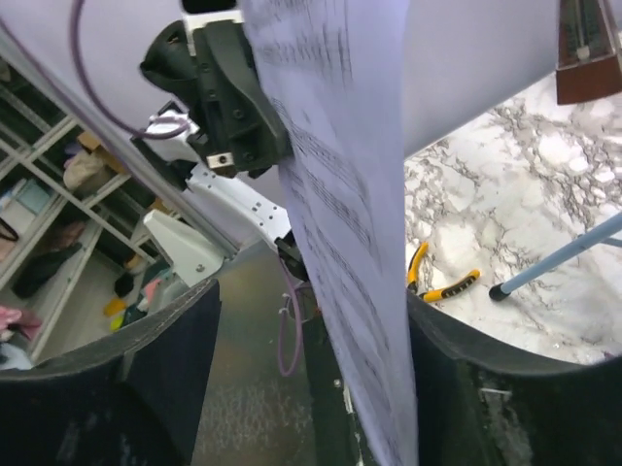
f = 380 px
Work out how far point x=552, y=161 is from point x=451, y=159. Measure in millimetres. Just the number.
179
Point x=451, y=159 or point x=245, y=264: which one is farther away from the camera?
point x=245, y=264
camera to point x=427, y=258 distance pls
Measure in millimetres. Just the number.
607
